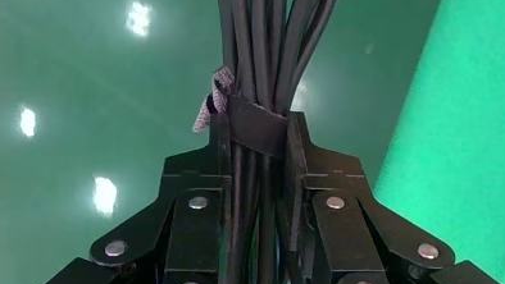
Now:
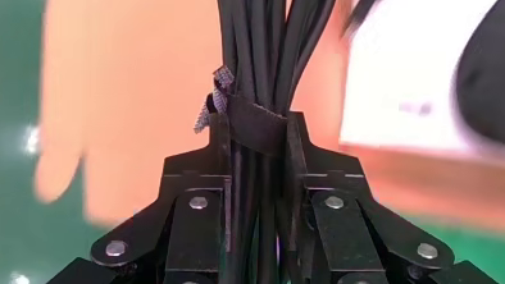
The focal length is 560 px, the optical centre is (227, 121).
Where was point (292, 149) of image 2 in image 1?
on the gripper
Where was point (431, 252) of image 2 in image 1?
on the gripper
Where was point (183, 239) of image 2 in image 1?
on the gripper
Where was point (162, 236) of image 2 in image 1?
on the gripper
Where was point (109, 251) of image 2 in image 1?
on the gripper
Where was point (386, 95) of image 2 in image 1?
out of view
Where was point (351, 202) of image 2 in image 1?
on the gripper
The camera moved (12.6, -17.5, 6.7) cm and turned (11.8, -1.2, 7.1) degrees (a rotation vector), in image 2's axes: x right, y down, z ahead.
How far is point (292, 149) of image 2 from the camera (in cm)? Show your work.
Match in image 1: it moves with the camera, so can't triangulate
Depth by eye ≈ 14.4 cm
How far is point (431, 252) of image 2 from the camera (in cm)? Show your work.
Match in image 1: it moves with the camera, so can't triangulate
Depth by eye ≈ 10.9 cm
